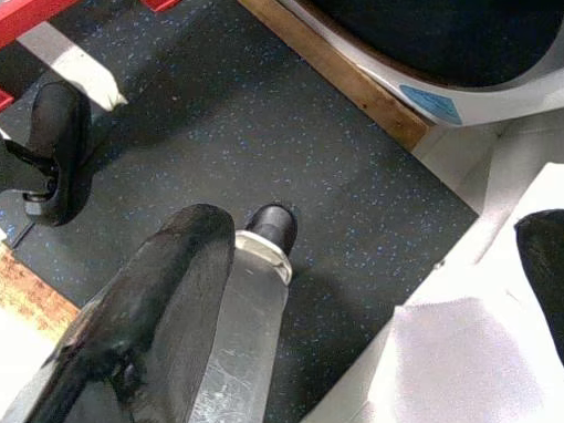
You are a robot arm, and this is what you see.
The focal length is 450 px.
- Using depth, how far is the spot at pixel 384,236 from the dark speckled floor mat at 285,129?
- Around 20.9 centimeters.
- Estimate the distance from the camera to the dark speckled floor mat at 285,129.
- Around 62.7 centimeters.
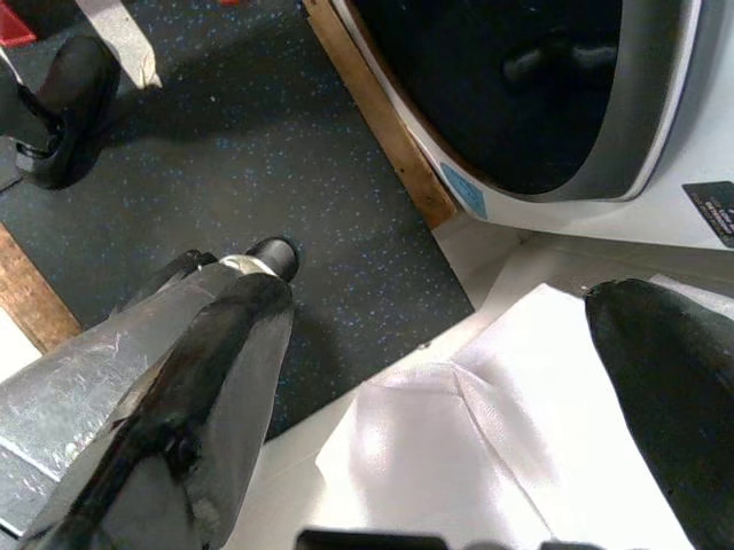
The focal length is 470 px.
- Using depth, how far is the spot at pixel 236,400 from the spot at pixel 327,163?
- Around 58.5 centimeters.
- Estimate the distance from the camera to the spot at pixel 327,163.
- Around 63.0 centimeters.
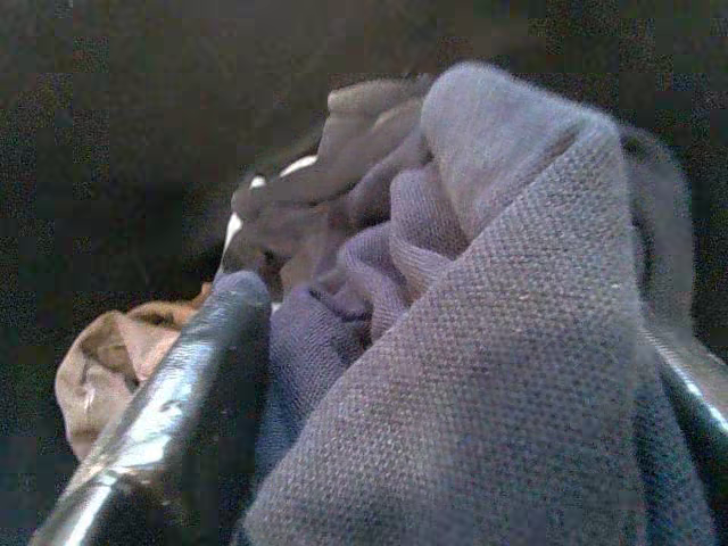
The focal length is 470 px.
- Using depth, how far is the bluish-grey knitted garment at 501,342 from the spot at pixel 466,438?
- Around 1.3 centimeters.
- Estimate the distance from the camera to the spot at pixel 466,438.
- Around 5.7 centimeters.
